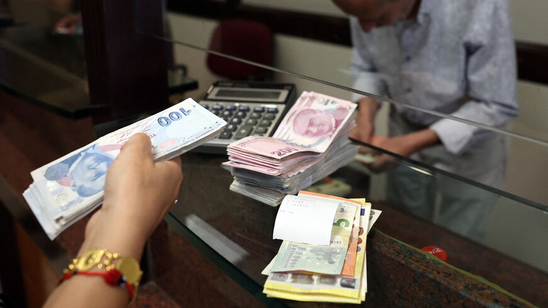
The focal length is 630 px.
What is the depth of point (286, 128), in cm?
70.8
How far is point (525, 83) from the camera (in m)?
0.784
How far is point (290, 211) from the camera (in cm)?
56.8
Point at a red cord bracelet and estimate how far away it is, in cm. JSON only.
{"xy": [108, 278], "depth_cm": 46.7}
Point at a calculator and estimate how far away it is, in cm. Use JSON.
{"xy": [246, 110], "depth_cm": 75.9}
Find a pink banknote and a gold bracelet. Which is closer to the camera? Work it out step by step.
Pink banknote: at (315, 121), depth ~ 70.0 cm
Gold bracelet: at (110, 268), depth ~ 46.7 cm
Depths: 46.7 < 70.0
Closer to the camera: gold bracelet
